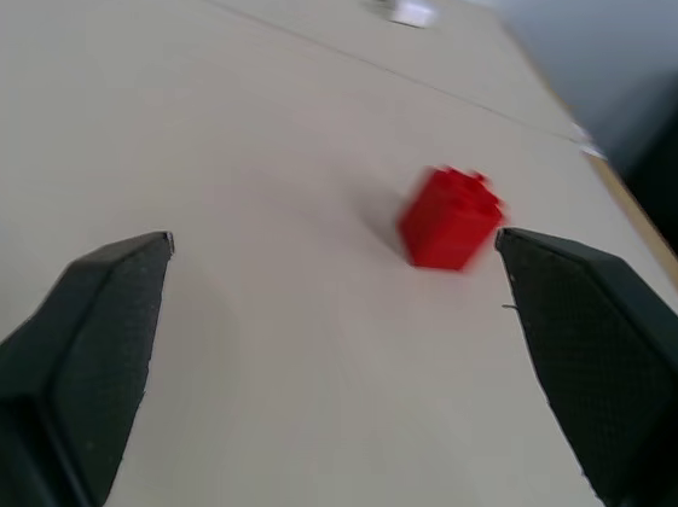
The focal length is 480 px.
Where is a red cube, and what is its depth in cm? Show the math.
Pixel: (453, 214)
Opposite edges: (423, 266), (478, 172)
Span in pixels = sqrt((478 - 423)^2 + (266 - 172)^2) = 109 px
Real span ≈ 5.1 cm
Depth = focal length * real span / span in pixels = 480 * 5.1 / 109 = 22.5 cm
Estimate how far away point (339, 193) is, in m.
0.24
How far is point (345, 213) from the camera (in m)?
0.23
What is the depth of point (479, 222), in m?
0.21
